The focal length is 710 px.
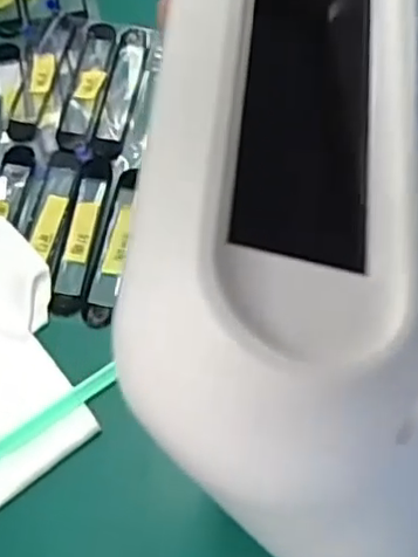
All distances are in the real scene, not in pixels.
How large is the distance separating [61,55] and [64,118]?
41 millimetres

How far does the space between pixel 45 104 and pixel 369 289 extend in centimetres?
32.8

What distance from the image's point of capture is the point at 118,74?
36.1 centimetres

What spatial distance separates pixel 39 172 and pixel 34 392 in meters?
0.11

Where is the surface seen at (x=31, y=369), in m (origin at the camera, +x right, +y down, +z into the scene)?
(-0.075, 0.039, 0.301)

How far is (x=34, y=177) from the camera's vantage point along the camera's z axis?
0.35m

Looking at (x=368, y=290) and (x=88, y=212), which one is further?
(x=88, y=212)

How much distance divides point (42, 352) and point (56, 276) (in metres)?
0.04

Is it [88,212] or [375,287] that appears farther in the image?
[88,212]

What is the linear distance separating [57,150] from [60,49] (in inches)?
2.46

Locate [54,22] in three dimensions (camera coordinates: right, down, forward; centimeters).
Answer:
(-8.0, -13.1, 38.1)

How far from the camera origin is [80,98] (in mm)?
361

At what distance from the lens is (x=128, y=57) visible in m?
0.36

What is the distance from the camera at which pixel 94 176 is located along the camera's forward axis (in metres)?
0.34

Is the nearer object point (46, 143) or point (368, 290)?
point (368, 290)

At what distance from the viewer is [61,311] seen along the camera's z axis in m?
0.32

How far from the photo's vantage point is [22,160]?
35.0 cm

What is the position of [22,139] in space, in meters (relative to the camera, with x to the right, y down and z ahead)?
(-0.090, -0.066, 0.353)

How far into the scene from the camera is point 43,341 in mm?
309

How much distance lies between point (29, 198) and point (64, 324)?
6.7 cm

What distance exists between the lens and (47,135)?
351 mm
